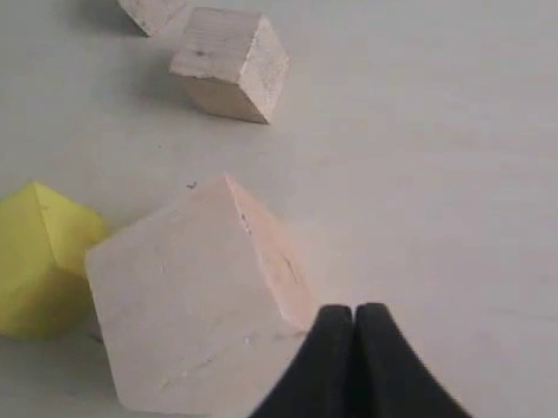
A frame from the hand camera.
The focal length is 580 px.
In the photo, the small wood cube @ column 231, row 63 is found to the left of the gripper.
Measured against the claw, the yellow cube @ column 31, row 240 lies left.
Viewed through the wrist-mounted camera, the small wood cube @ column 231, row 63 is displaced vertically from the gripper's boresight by 22 millimetres up.
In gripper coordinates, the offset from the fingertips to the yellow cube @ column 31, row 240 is 171 millimetres left, 66 millimetres down and 191 millimetres forward.
